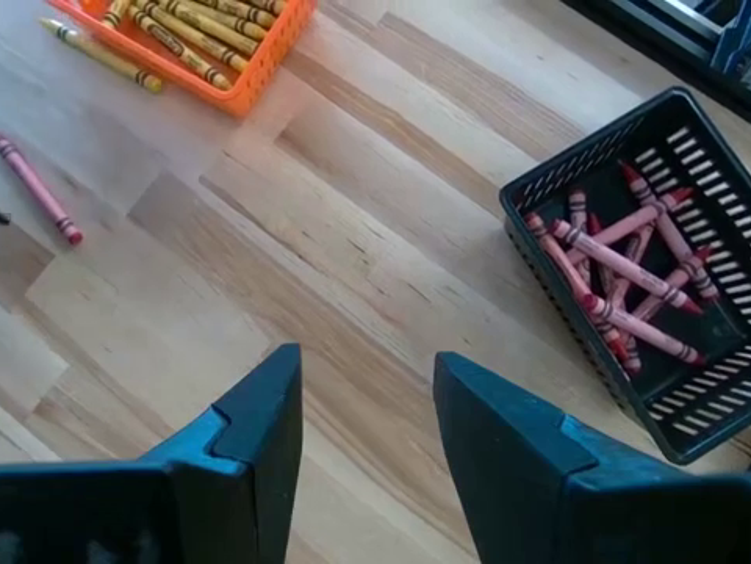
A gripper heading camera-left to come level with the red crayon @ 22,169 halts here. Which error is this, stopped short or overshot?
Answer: stopped short
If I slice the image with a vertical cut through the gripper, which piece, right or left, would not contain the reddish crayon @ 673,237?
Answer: left
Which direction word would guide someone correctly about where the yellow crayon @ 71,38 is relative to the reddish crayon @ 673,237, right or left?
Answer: left
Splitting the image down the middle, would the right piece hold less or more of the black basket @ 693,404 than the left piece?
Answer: more
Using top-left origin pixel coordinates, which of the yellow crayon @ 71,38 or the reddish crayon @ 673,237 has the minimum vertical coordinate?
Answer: the yellow crayon
